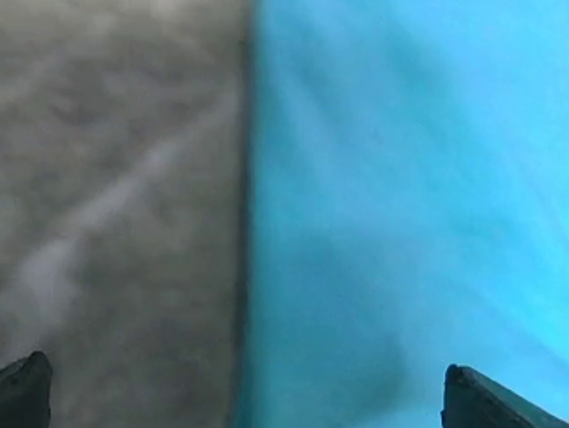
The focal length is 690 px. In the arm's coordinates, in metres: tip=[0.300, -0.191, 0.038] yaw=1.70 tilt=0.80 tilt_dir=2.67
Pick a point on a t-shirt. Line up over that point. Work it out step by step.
T-shirt: at (484, 152)
Spot straight below the gripper: (197, 345)
Error right in the image ≈ 0.087 m
Error up in the image ≈ 0.047 m
Image right, in the arm's axes = (cos(yaw), sin(yaw)) = (cos(1.70), sin(1.70)) = (-0.129, 0.992)
Image up, in the arm's axes = (-sin(yaw), cos(yaw)) = (-0.992, -0.129)
Move = error right × image right + error up × image up = 0.087 × (-0.129, 0.992) + 0.047 × (-0.992, -0.129) = (-0.058, 0.080) m
Target = tip + move = (0.300, -0.191) + (-0.058, 0.080) = (0.242, -0.111) m
Distance to move = √((-0.058)² + 0.080²) = 0.099 m
Lined up to begin with (within 0.02 m)? 0.099 ≥ 0.02, so no
